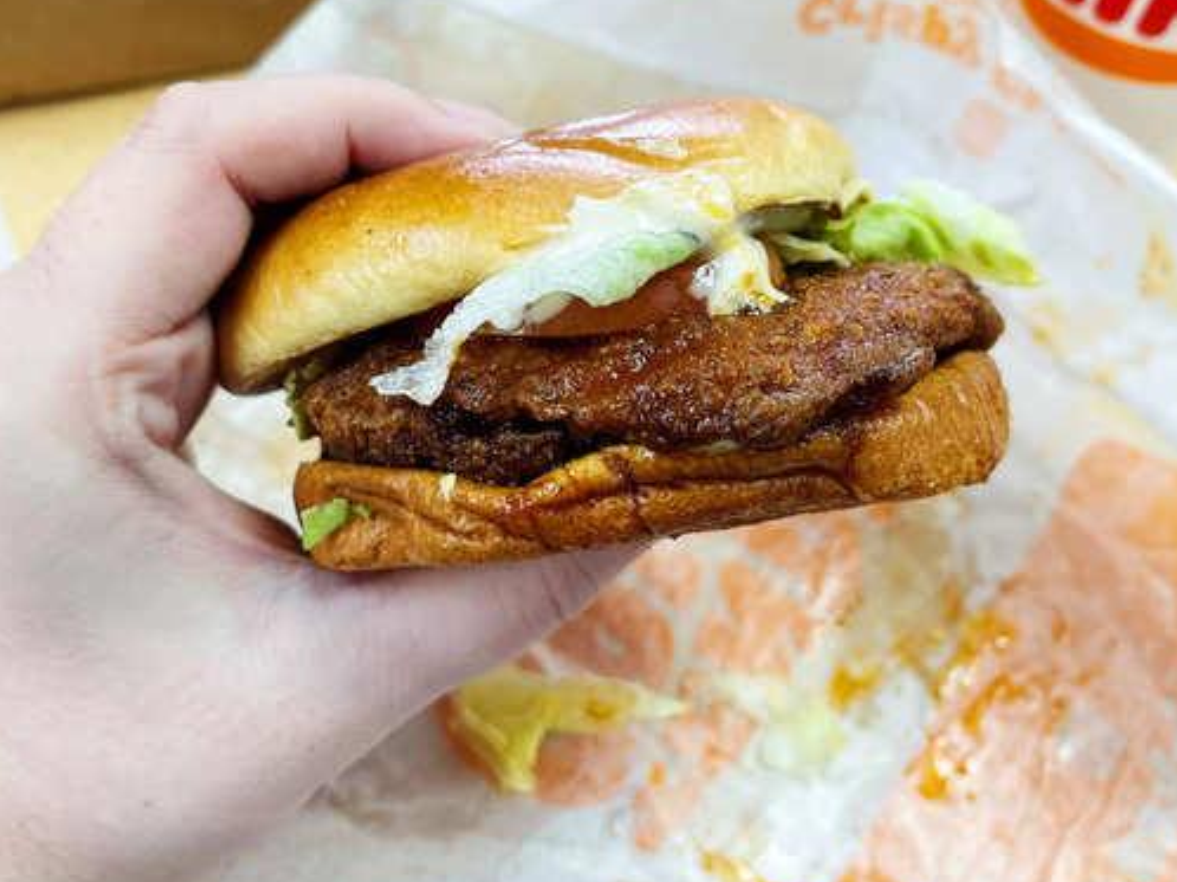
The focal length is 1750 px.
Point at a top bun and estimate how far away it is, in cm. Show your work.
Location: (492, 218)
Edge pixels: (218, 313), (818, 119)
Apparent size = √((818 - 218)² + (313 - 119)²) = 631 px
Real size ≈ 9.5 cm
Depth = focal length · real size / apparent size = 1750 · 9.5 / 631 = 26.3 cm
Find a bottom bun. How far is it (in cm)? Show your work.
Location: (672, 485)
Edge pixels: (317, 549), (1005, 429)
Apparent size = √((1005 - 317)² + (549 - 429)²) = 698 px
Real size ≈ 10.2 cm
Depth = focal length · real size / apparent size = 1750 · 10.2 / 698 = 25.6 cm
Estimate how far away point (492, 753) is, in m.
0.345
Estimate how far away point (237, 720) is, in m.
0.280
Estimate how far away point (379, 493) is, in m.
0.271
